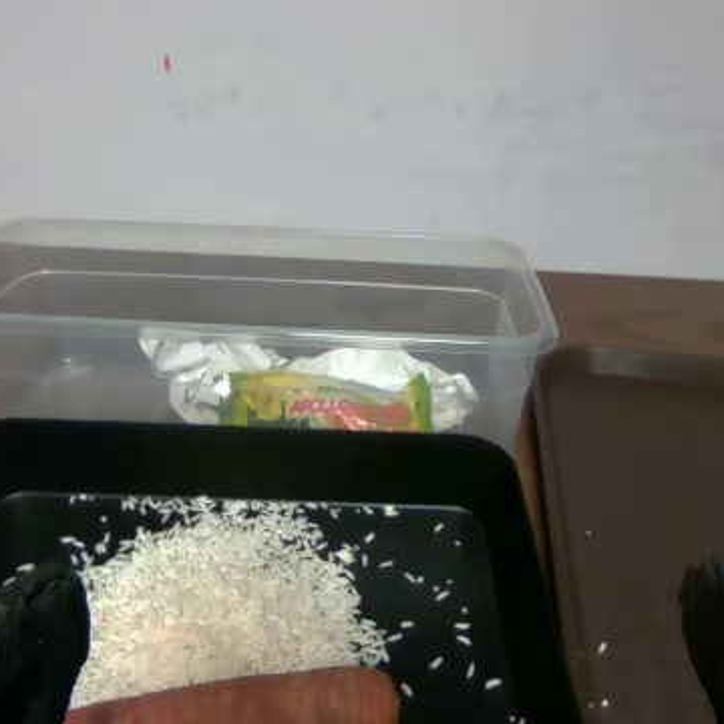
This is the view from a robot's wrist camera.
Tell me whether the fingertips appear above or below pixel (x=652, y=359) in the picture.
In the picture, the fingertips are below pixel (x=652, y=359).
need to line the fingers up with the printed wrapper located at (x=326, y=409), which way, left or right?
The answer is left.
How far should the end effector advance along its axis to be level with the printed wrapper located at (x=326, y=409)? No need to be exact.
Estimated 23 cm.
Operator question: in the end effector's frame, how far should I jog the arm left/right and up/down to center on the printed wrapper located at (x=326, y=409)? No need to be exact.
Move the gripper 3 cm left and 11 cm down.
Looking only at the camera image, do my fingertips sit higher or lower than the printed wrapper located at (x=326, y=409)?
In the camera image, the fingertips appear lower than the printed wrapper located at (x=326, y=409).
